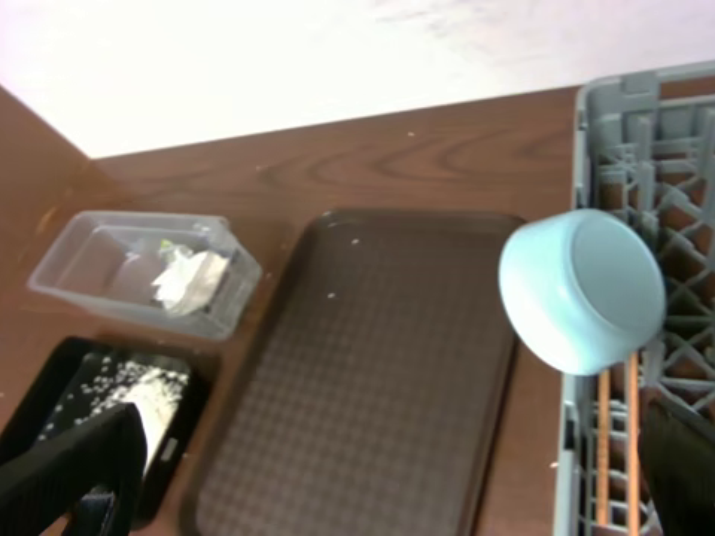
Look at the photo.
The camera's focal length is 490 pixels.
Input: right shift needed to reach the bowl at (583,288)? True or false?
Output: true
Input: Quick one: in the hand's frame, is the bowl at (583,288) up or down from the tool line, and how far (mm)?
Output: 65 mm down
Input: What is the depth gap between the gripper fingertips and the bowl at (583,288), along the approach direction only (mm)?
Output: 195 mm
